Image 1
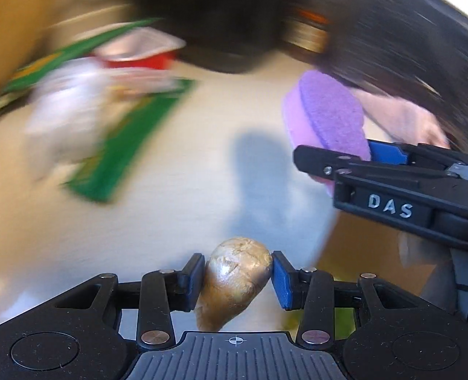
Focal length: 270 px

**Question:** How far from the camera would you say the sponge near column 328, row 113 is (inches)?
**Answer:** 6.7

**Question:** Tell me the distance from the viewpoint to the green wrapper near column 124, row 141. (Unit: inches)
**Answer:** 10.3

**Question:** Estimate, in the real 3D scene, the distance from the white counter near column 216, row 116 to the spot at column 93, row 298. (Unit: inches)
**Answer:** 11.7

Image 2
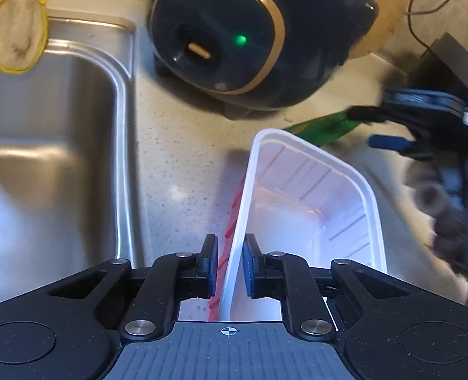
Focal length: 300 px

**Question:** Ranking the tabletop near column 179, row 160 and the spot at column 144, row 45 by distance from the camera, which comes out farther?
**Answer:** spot at column 144, row 45

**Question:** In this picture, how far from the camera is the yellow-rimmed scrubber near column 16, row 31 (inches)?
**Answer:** 9.5

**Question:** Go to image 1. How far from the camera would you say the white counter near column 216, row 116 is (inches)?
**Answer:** 13.5

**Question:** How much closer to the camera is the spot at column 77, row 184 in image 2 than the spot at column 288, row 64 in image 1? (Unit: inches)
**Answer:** 5.4

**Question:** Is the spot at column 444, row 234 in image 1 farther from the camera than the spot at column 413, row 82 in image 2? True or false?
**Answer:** false

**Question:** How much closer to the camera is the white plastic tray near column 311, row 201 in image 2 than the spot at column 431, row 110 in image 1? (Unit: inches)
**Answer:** 5.8

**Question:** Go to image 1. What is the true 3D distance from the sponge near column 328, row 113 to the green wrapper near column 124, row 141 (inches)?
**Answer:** 7.8

